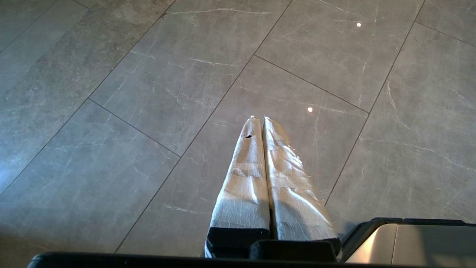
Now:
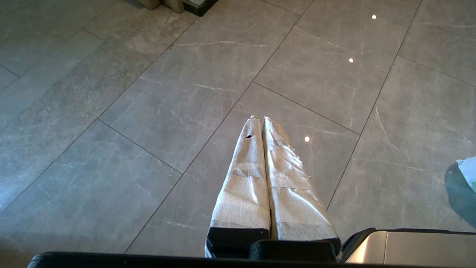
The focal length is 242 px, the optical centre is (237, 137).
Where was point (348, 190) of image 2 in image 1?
[354, 172]
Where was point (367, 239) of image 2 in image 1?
[376, 231]
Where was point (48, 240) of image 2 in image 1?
[47, 225]
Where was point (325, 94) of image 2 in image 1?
[332, 68]
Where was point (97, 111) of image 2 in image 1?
[87, 89]
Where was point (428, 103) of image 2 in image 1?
[445, 77]
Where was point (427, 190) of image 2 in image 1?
[436, 172]
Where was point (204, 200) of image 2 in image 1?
[204, 183]
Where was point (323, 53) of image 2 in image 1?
[332, 21]
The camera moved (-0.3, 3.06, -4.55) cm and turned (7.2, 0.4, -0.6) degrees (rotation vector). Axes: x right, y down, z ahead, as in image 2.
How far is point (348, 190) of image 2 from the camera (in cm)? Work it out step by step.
Match in image 1: (354, 172)
Lens distortion: small
With the camera's turn undone = (354, 172) rotated by (-7.2, -0.4, 0.6) degrees = (354, 205)
Disparity in y = 205 − 190 = 15 px
Pixels from centre = 205 − 137 = 68 px
Depth = (focal length × move down − pixels from centre × move ahead) / disparity = (242 × 3.06 − 68 × (-4.55)) / 15 = (740.52 − (-309.4)) / 15 = 1049.92 / 15 = 70.0 cm
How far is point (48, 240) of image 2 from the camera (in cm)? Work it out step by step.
Match in image 1: (47, 225)
Lens distortion: small
With the camera's turn undone = (47, 225) rotated by (-7.2, -0.4, 0.6) degrees = (32, 260)
Disparity in y = 260 − 240 = 20 px
Pixels from centre = 260 − 137 = 123 px
Depth = (focal length × move down − pixels from centre × move ahead) / disparity = (242 × 3.06 − 123 × (-4.55)) / 20 = (740.52 − (-559.65)) / 20 = 1300.17 / 20 = 65.0 cm
